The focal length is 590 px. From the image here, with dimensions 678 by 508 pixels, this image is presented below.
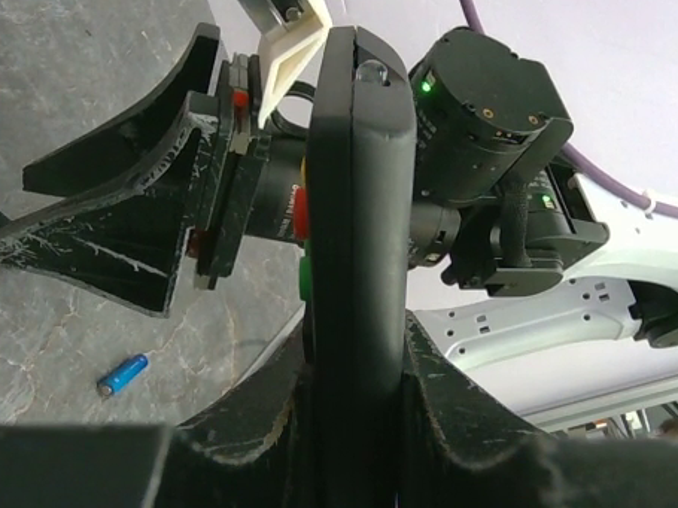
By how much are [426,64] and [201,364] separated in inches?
12.69

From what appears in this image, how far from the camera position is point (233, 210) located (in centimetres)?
24.8

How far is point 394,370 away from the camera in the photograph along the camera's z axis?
90 millimetres

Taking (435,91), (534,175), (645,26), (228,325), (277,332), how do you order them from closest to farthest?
(435,91), (534,175), (228,325), (277,332), (645,26)

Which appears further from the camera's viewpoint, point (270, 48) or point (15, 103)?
point (15, 103)

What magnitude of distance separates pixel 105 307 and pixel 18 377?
0.087 metres

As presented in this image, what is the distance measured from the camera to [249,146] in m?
0.228

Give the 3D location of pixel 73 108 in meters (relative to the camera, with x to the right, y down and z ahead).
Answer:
(-0.183, -0.101, 0.410)

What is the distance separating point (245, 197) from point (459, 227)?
0.108 m

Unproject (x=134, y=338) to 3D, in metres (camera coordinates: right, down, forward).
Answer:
(-0.136, 0.057, 0.397)

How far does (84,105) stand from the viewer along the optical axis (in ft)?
1.390

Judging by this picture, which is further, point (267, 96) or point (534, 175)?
point (534, 175)

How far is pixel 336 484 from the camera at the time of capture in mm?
96

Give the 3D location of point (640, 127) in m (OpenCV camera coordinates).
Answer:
(0.392, -0.165, 0.737)

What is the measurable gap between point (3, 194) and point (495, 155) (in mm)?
263

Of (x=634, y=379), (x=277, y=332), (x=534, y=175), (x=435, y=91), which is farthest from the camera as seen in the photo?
(x=634, y=379)

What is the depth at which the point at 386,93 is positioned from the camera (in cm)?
8.4

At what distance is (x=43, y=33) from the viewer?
405 mm

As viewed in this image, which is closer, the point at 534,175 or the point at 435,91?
the point at 435,91

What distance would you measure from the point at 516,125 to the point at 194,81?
0.150 m

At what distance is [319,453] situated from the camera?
0.094 m

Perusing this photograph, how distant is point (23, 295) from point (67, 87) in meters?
0.170

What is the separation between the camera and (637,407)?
803 mm
